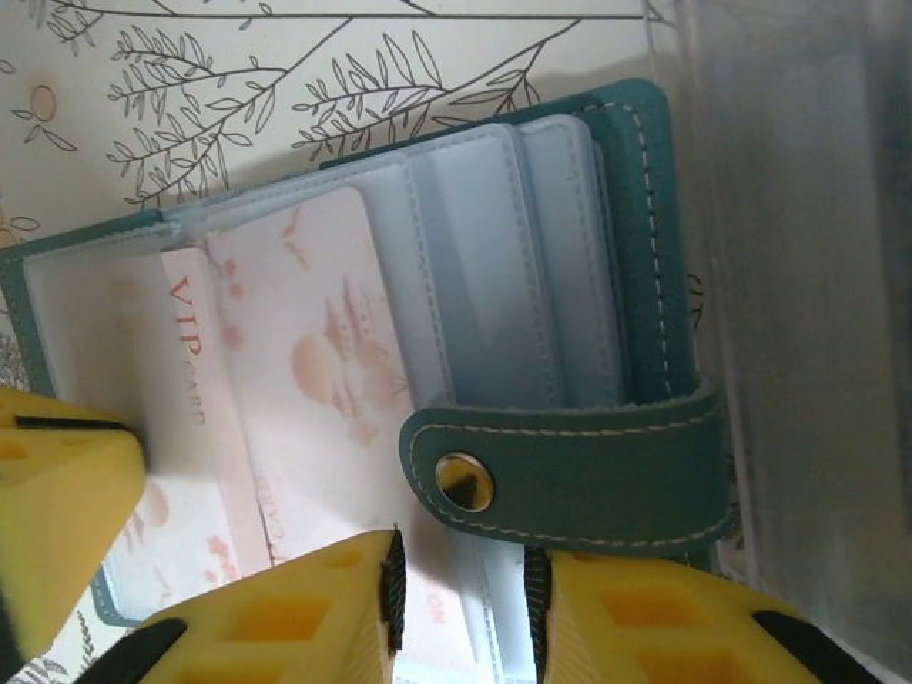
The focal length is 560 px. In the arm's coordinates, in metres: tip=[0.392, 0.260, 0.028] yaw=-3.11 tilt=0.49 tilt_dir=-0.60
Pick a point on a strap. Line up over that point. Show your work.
Strap: at (570, 470)
Going straight down, the gripper lands at: (473, 544)
Error right in the picture ≈ 0.019 m
Error up in the picture ≈ 0.021 m
Picture right, in the arm's axes = (cos(yaw), sin(yaw)) = (cos(-3.11), sin(-3.11)) = (-1.000, -0.032)
Picture up, in the arm's axes = (-sin(yaw), cos(yaw)) = (0.032, -1.000)
Move = error right × picture right + error up × picture up = 0.019 × (-1.000, -0.032) + 0.021 × (0.032, -1.000) = (-0.018, -0.022) m
New position = tip + move = (0.392, 0.260) + (-0.018, -0.022) = (0.374, 0.238) m
Length of the move = √((-0.018)² + (-0.022)²) = 0.028 m
Lined up before moving (within 0.02 m)? 0.028 ≥ 0.02, so no
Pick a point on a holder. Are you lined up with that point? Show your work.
Holder: at (641, 285)
Going straight down, the gripper lands at: (473, 544)
Error right in the picture ≈ 0.026 m
Error up in the picture ≈ 0.045 m
Picture right, in the arm's axes = (cos(yaw), sin(yaw)) = (cos(-3.11), sin(-3.11)) = (-1.000, -0.032)
Picture up, in the arm's axes = (-sin(yaw), cos(yaw)) = (0.032, -1.000)
Move = error right × picture right + error up × picture up = 0.026 × (-1.000, -0.032) + 0.045 × (0.032, -1.000) = (-0.025, -0.046) m
New position = tip + move = (0.392, 0.260) + (-0.025, -0.046) = (0.367, 0.214) m
Length of the move = √((-0.025)² + (-0.046)²) = 0.052 m
Lined up (within 0.02 m)? 0.052 ≥ 0.02, so no
